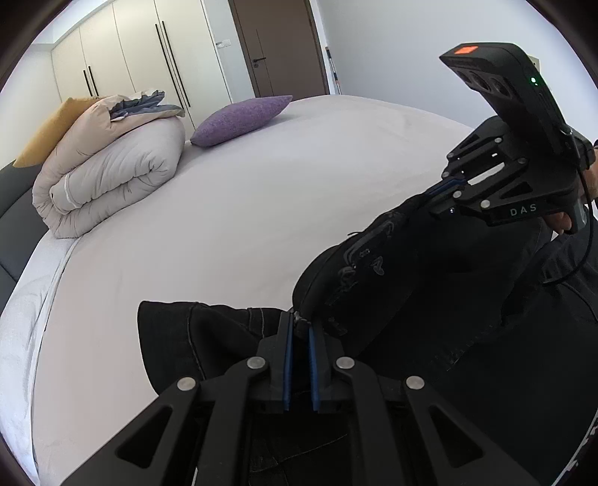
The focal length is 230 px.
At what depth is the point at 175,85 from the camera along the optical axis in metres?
1.416

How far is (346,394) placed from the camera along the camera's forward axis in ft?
0.218

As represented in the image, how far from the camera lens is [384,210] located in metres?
0.305

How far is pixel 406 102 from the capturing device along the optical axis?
1535mm

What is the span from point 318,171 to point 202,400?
426 millimetres

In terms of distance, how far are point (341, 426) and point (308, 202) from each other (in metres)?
0.305

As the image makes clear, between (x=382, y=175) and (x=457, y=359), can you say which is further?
(x=382, y=175)

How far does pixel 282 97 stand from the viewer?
739 millimetres

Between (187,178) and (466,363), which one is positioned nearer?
(466,363)

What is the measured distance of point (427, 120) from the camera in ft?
1.747

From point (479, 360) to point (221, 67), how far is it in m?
2.405

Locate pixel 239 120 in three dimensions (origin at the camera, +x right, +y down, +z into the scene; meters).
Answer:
(-0.218, -0.504, 0.715)

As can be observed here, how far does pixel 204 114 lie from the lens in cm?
172.5

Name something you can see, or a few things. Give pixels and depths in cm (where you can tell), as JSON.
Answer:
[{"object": "brown door", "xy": [280, 45]}, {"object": "rolled beige duvet", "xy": [112, 175], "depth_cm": 50.9}, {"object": "purple cushion", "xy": [239, 119], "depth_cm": 71.3}, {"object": "pale sheet", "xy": [243, 194], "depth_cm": 41.8}]

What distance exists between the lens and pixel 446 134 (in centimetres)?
44.8

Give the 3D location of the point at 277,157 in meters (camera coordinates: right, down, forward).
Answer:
(-0.054, -0.245, 0.518)

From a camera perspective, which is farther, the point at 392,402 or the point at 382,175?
the point at 382,175

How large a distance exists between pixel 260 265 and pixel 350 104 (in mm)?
891
